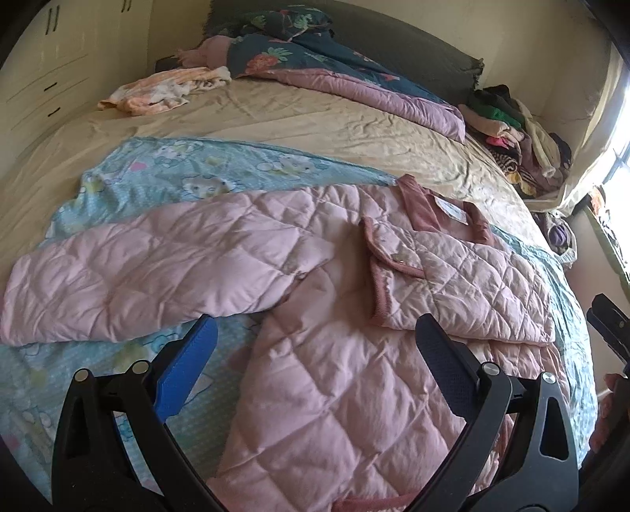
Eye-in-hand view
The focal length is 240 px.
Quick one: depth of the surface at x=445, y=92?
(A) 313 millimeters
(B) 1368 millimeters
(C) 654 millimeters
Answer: B
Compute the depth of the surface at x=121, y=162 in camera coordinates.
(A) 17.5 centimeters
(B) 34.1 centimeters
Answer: B
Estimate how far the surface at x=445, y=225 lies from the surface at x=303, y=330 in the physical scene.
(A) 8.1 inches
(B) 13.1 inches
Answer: B
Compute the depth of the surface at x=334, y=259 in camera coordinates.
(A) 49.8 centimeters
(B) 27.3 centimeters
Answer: B
